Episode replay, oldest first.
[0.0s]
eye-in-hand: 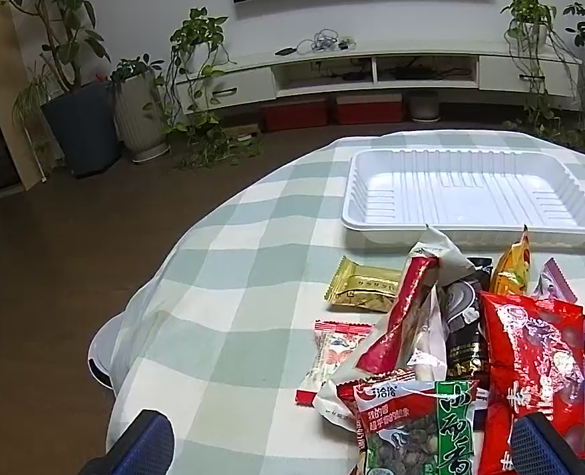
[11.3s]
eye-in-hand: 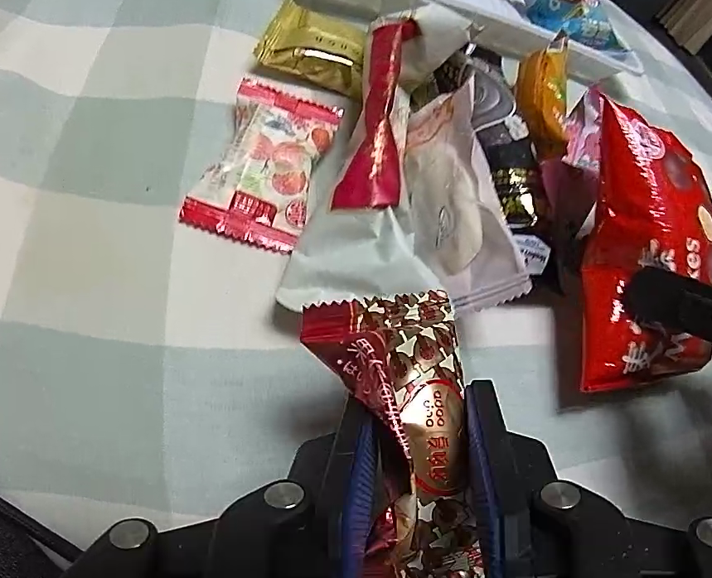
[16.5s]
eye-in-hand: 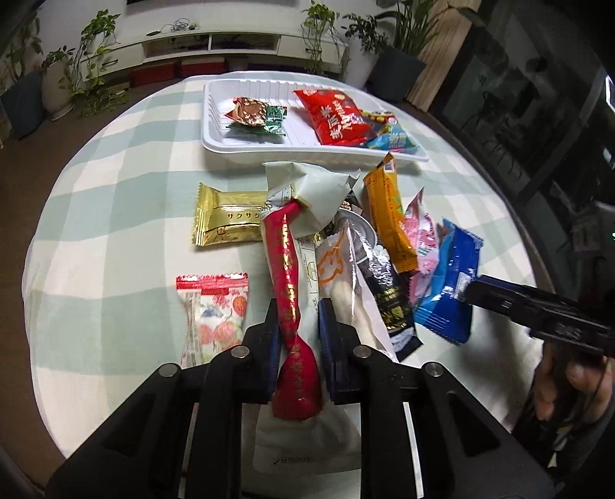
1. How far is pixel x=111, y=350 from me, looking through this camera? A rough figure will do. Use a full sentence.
The camera's distance to pixel x=111, y=350 comes out to 4 inches.
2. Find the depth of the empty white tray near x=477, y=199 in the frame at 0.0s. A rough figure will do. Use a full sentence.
The camera is separated from the empty white tray near x=477, y=199 in the frame at 0.0s by 17 inches.
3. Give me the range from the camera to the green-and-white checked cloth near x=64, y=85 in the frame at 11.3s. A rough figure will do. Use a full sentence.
As far as I can tell, the green-and-white checked cloth near x=64, y=85 in the frame at 11.3s is 7 inches from the camera.
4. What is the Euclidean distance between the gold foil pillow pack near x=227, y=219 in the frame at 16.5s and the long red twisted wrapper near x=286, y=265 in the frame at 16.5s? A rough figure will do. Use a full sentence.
A straight line from the gold foil pillow pack near x=227, y=219 in the frame at 16.5s to the long red twisted wrapper near x=286, y=265 in the frame at 16.5s would be 3 inches long.
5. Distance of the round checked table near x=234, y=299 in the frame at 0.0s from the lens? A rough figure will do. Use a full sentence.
The range from the camera to the round checked table near x=234, y=299 in the frame at 0.0s is 14 inches.
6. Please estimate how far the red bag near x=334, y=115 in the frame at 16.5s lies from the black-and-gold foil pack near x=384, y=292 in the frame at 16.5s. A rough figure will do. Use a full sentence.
distance from the red bag near x=334, y=115 in the frame at 16.5s to the black-and-gold foil pack near x=384, y=292 in the frame at 16.5s is roughly 8 inches
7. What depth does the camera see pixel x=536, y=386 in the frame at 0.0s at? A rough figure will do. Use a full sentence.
The depth of pixel x=536, y=386 in the frame at 0.0s is 7 inches.
